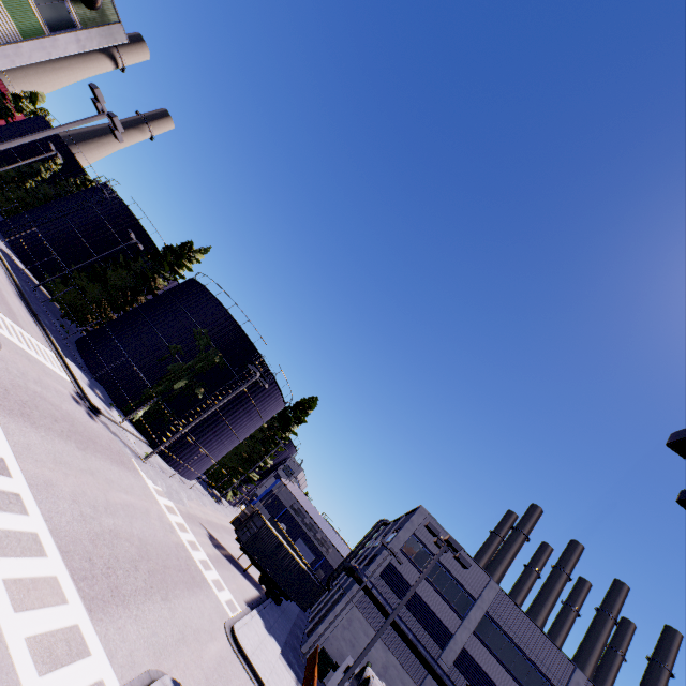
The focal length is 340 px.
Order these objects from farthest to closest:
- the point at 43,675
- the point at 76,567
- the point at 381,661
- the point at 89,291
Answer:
the point at 89,291 → the point at 381,661 → the point at 76,567 → the point at 43,675

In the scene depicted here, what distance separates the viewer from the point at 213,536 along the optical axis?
28.2 metres

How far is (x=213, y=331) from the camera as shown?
3228cm

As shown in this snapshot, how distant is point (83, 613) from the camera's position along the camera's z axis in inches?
358

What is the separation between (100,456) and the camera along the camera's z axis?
1806 centimetres

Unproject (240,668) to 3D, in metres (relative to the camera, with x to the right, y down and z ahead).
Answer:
(-4.59, 14.58, 15.38)

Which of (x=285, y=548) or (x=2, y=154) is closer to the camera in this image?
(x=285, y=548)

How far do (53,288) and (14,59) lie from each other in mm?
19980

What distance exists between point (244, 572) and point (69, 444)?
20451 mm

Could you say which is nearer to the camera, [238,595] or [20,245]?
[238,595]

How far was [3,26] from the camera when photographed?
1853cm

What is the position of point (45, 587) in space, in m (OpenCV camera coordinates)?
(-7.43, 6.12, 8.57)

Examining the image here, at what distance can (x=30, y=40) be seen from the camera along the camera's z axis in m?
19.4

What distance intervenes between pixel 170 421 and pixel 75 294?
1625 centimetres

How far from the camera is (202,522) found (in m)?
27.9

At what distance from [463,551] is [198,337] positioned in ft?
102

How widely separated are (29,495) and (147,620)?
5.63m

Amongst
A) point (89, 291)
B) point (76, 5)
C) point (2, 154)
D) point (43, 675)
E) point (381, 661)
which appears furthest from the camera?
point (2, 154)

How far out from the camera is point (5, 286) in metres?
24.6

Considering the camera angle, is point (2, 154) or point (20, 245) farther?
point (2, 154)

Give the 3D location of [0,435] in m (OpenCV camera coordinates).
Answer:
(-11.34, 3.07, 11.36)

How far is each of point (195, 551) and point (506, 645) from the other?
26272 millimetres

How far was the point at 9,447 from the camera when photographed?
11.3m
